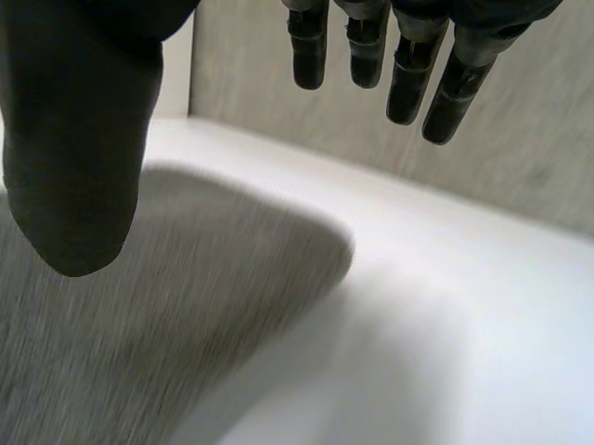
**Distance from camera to pixel column 311, row 115 minus distance to pixel column 567, row 191: what is it?
[a] 8.9cm [b] 84.0cm [c] 18.8cm [d] 39.8cm**
c

